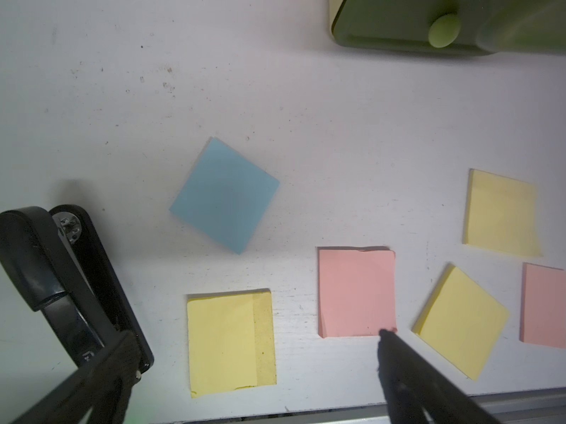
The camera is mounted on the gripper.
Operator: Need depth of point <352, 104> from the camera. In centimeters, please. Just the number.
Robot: 25.6
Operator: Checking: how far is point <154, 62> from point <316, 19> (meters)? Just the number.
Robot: 0.173
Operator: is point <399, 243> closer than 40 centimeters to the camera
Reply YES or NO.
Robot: YES.
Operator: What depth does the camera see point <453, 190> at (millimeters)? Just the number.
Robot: 272
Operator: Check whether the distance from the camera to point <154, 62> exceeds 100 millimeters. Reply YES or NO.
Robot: YES.
